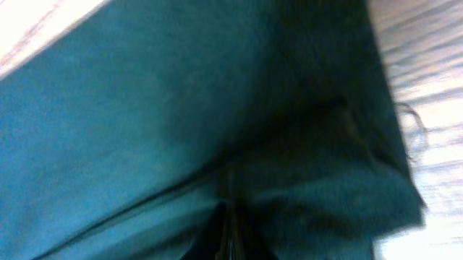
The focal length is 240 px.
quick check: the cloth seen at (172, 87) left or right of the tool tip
left
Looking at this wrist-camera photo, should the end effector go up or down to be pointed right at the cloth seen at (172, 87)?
up
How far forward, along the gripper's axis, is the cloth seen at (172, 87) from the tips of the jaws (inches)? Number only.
0.5
